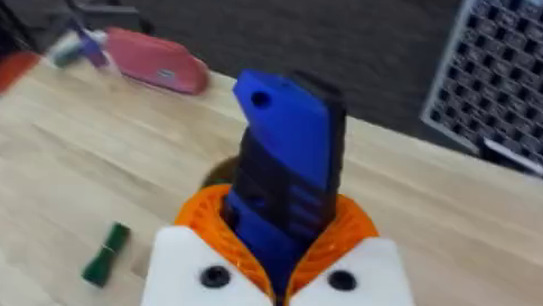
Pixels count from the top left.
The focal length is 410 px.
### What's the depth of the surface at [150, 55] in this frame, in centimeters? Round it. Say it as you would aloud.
seventy-seven centimetres

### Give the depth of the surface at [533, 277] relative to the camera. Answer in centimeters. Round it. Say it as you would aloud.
fifty-three centimetres

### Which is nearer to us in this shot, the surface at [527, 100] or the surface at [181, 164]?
the surface at [181, 164]

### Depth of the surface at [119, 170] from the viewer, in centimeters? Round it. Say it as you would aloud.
seventy-two centimetres

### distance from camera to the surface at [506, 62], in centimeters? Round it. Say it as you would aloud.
one hundred forty-four centimetres

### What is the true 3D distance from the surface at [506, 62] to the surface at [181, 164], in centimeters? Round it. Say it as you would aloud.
one hundred twenty-seven centimetres

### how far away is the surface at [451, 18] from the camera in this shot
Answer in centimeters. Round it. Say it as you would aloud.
two hundred seven centimetres

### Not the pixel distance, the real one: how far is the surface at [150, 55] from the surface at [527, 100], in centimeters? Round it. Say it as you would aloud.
one hundred thirty-four centimetres

